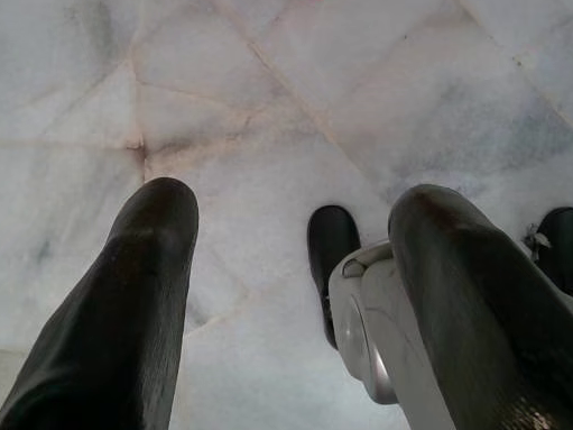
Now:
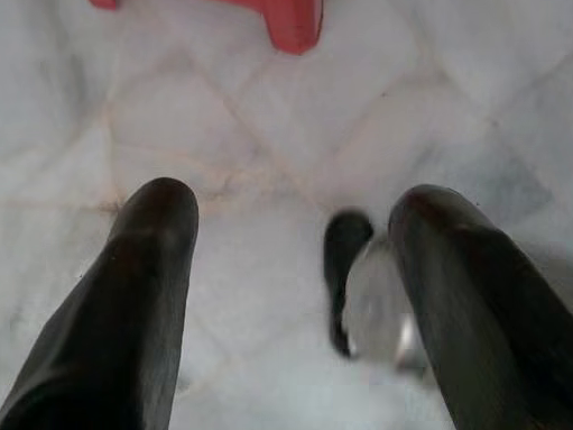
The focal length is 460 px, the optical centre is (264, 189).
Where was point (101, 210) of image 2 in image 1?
[125, 150]
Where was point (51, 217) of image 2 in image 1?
[77, 156]
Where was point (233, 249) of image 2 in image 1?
[253, 188]
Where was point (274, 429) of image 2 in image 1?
[291, 366]
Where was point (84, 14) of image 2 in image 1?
out of view
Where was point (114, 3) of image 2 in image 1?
out of view
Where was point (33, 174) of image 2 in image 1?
[60, 115]
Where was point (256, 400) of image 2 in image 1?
[273, 337]
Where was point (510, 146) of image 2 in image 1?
[535, 86]
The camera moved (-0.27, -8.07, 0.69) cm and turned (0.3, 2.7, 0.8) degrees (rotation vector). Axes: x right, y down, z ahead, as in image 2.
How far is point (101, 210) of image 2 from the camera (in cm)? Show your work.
In image 1: (125, 150)
Lens distortion: small
With the camera's turn undone = (125, 150) rotated by (-0.3, -2.7, -0.8) degrees = (101, 154)
Disparity in y = 154 - 210 = -56 px
Pixels from centre = 154 - 189 = -35 px
Depth = (focal length * move down - pixels from centre * move ahead) / disparity = (460 * (-8.07) - (-35) * 0.69) / (-56) = (-3712.2 - (-24.15)) / (-56) = -3688.05 / (-56) = 65.9 cm
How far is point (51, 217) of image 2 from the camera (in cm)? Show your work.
In image 1: (77, 156)
Lens distortion: small
With the camera's turn undone = (77, 156) rotated by (-0.3, -2.7, -0.8) degrees = (51, 161)
Disparity in y = 161 - 217 = -56 px
Pixels from centre = 161 - 189 = -28 px
Depth = (focal length * move down - pixels from centre * move ahead) / disparity = (460 * (-8.07) - (-28) * 0.69) / (-56) = (-3712.2 - (-19.32)) / (-56) = -3692.88 / (-56) = 65.9 cm
